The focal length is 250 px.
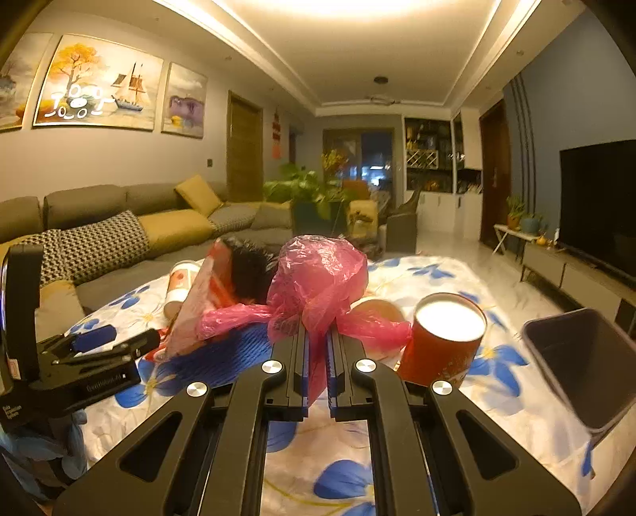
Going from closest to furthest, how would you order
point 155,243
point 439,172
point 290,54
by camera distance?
point 155,243 < point 290,54 < point 439,172

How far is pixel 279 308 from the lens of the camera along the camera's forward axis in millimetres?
120

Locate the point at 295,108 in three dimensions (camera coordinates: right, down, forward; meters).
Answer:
(-0.395, -2.941, 4.082)

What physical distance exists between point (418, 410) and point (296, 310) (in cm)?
7.1

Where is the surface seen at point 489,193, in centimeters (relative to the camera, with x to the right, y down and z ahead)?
(290.7, -113.5, 325.7)

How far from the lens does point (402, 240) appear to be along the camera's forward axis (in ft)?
6.957

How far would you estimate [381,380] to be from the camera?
0.067 metres

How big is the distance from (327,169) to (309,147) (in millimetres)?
1563

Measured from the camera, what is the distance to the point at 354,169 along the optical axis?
4.849 m

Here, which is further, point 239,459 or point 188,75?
point 188,75

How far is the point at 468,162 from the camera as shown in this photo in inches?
138.01

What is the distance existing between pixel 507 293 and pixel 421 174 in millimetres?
3476

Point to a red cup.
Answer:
[445,341]

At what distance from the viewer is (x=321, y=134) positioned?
4.838 metres

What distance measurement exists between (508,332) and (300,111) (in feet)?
16.641

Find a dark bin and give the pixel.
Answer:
(584, 365)

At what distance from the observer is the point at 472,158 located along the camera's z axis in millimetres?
3438

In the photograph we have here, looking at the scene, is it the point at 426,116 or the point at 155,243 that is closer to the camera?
the point at 155,243

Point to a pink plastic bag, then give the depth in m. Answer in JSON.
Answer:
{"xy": [318, 278], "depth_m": 0.116}

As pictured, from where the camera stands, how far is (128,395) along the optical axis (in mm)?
165
